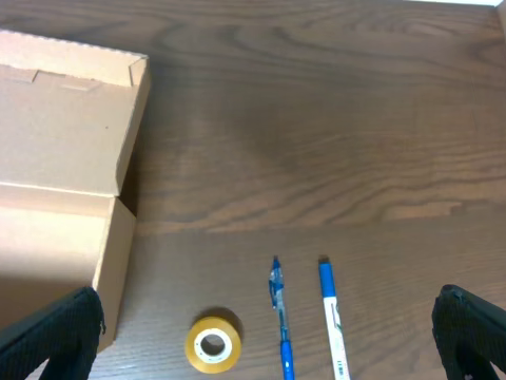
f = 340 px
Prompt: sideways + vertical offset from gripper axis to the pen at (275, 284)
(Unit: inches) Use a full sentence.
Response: The in-plane displacement from the gripper axis to the pen at (275, 284) amounts to 0.4 inches to the right and 7.5 inches down.

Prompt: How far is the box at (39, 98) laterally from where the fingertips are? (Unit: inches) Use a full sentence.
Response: Measured left/right from the fingertips, the box at (39, 98) sits 8.7 inches to the left.

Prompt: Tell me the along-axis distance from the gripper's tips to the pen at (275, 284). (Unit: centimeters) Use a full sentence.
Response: To be level with the pen at (275, 284), the gripper must still advance 23.8 centimeters.

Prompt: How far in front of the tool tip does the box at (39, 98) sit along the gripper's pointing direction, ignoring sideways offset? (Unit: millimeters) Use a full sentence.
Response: In the gripper's forward direction, the gap from the tips to the box at (39, 98) measures 263 millimeters.

